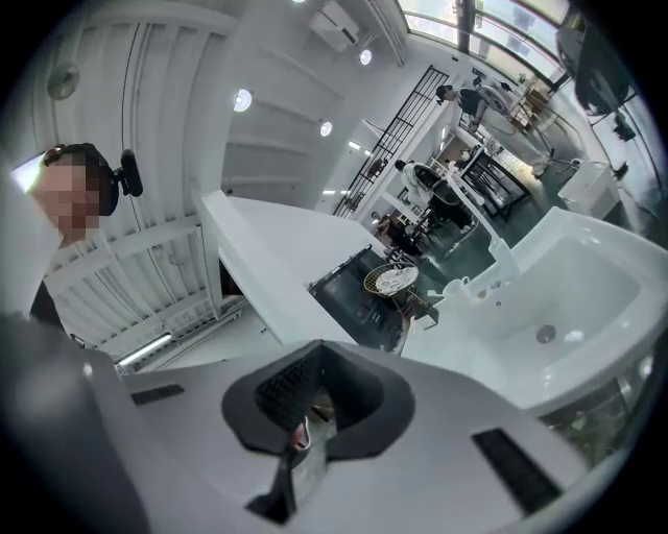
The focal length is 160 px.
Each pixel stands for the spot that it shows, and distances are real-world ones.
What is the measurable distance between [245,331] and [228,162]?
5.27 metres

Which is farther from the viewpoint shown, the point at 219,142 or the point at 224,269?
the point at 224,269

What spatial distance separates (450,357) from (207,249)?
2.42 m

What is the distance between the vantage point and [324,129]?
4269 mm

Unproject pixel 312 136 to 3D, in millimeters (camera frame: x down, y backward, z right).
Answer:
(-5292, -5282, -602)

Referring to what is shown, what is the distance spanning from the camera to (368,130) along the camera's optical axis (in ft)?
17.43

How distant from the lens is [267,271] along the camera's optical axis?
101.2 cm

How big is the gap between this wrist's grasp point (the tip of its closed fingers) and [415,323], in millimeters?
647

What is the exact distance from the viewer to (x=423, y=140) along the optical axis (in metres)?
4.16

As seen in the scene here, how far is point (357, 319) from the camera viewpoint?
4.392 ft

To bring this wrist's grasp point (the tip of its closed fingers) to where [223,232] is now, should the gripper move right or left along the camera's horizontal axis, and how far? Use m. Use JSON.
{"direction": "left", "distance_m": 0.762}

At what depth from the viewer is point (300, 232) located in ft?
9.48

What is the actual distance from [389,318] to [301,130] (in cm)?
670.7

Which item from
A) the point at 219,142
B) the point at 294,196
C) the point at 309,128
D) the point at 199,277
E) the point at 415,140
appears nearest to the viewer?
the point at 219,142

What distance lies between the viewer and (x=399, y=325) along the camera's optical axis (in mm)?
1463

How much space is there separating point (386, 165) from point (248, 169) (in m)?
4.99

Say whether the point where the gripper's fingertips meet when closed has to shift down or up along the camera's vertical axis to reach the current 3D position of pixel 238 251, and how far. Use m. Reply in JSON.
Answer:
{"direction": "up", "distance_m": 0.158}

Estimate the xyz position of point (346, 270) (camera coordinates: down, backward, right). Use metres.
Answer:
(0.036, -1.649, 0.193)

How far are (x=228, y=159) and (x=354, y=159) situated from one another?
17.086ft

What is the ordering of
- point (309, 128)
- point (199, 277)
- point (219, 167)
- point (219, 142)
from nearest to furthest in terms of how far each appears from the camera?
point (219, 142)
point (219, 167)
point (199, 277)
point (309, 128)

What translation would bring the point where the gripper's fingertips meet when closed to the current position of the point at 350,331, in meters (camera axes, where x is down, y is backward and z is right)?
(0.501, -1.199, 0.202)

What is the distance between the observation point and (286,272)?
3.558ft

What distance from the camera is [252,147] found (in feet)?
13.88

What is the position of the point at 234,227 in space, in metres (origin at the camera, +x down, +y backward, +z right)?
(-0.308, -1.113, -0.727)

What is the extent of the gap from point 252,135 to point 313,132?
2531mm

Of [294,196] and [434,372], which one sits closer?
[434,372]

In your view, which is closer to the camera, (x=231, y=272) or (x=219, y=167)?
(x=219, y=167)
